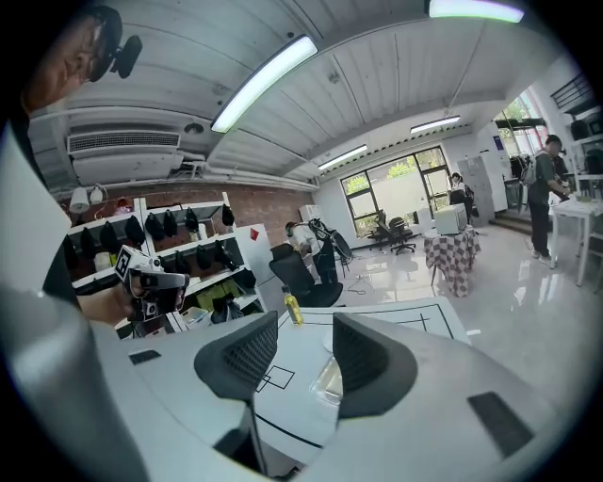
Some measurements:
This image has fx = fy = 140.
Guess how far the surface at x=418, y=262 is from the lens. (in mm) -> approx. 2453 millimetres
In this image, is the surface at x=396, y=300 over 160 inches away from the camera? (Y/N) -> N
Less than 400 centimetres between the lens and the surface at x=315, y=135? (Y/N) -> Y
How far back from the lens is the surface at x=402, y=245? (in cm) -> approx. 328.0 centimetres
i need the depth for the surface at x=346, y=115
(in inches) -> approx. 78.5 inches
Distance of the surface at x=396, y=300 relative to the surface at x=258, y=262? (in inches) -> approx. 80.3 inches
